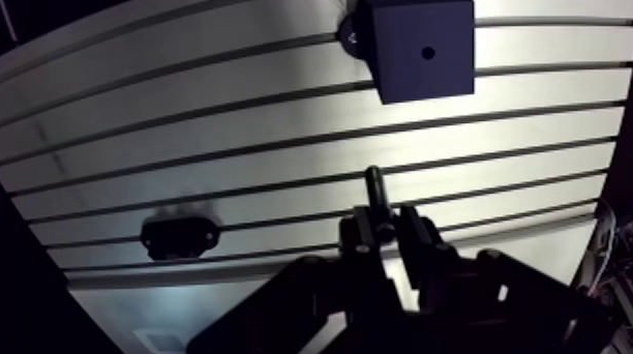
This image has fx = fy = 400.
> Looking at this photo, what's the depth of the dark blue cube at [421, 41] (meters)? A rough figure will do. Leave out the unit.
0.26
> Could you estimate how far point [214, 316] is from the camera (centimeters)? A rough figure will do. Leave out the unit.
54
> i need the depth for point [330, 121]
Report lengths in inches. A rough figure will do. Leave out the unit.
15
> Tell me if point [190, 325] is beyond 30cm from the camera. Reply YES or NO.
YES.
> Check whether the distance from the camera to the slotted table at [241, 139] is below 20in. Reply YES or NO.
YES.
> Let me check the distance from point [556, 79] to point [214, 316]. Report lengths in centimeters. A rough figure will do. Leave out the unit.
54
